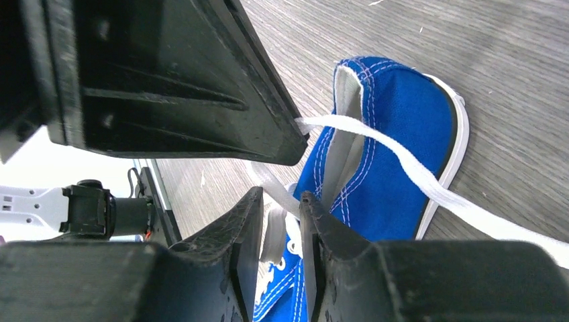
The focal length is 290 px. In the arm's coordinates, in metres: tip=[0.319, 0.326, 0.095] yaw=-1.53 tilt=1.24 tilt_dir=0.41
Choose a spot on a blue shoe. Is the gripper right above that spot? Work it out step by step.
Blue shoe: at (406, 104)
Going straight down, the gripper lands at: (366, 201)
Error right in the picture ≈ 0.057 m
Error up in the picture ≈ 0.041 m
Picture right, in the arm's axes = (cos(yaw), sin(yaw)) = (cos(-1.53), sin(-1.53)) = (0.041, -0.999)
Picture up, in the arm's axes = (-sin(yaw), cos(yaw)) = (0.999, 0.041)
Move = error right × picture right + error up × picture up = 0.057 × (0.041, -0.999) + 0.041 × (0.999, 0.041) = (0.043, -0.055) m
Goal = tip + move = (0.319, 0.326) + (0.043, -0.055) = (0.362, 0.271) m
Distance to move = √(0.043² + (-0.055)²) = 0.070 m
Lined up (within 0.02 m)? 0.070 ≥ 0.02, so no
